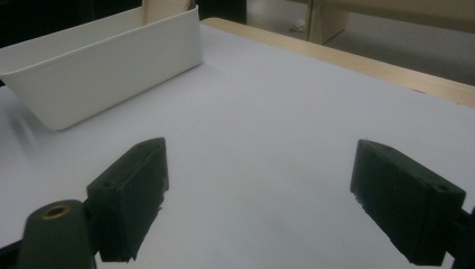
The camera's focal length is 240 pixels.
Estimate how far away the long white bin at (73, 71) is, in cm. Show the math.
Real size ≈ 25.6 cm
Edge pixels: (15, 94), (199, 38)
Size in the image = sqrt((199 - 15)^2 + (94 - 38)^2) = 192 px
Depth = focal length * real size / size in the image = 240 * 25.6 / 192 = 32.0 cm
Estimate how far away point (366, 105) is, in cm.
32.0
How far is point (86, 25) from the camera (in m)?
0.401
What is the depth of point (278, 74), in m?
0.395
